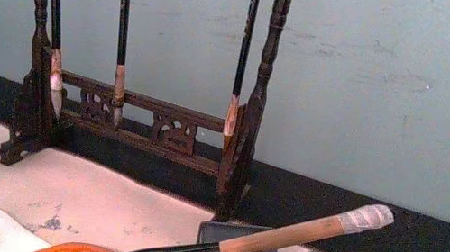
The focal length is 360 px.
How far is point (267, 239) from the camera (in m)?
0.234
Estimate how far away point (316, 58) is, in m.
0.437
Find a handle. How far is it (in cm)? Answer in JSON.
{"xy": [374, 217], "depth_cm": 22.6}
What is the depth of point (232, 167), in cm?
31.5
